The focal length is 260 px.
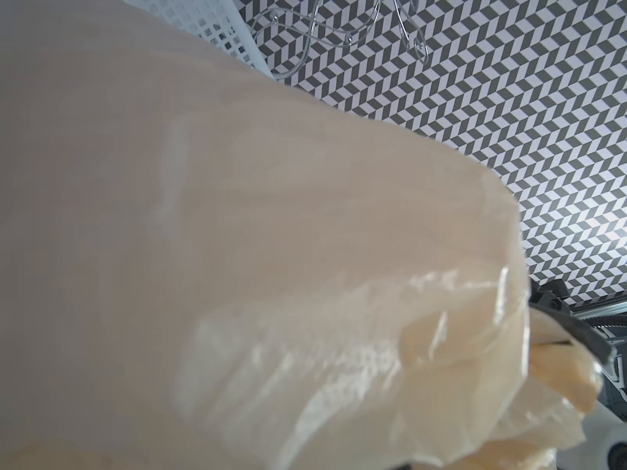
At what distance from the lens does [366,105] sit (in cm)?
62.3

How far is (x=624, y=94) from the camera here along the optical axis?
0.46m

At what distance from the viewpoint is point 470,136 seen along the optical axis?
57.3 centimetres

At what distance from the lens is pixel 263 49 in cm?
65.3

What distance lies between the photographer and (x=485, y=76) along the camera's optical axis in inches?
21.07

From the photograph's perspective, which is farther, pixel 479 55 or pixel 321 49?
pixel 321 49

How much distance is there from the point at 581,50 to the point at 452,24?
264mm

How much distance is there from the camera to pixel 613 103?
0.47 m

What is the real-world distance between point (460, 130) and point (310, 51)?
1.254ft

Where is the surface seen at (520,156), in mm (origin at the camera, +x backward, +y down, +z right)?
(-553, -172, 483)

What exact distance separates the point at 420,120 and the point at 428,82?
74 mm

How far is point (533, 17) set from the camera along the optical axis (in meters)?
0.48

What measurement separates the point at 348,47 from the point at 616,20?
526mm

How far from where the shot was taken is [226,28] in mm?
380

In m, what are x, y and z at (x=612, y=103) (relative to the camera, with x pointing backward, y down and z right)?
(-0.474, -0.265, 0.630)

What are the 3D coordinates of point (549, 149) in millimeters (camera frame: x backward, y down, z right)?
(-531, -184, 538)

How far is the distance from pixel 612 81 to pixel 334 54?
23.05 inches

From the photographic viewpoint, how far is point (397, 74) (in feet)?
1.92

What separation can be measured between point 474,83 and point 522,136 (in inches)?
6.20
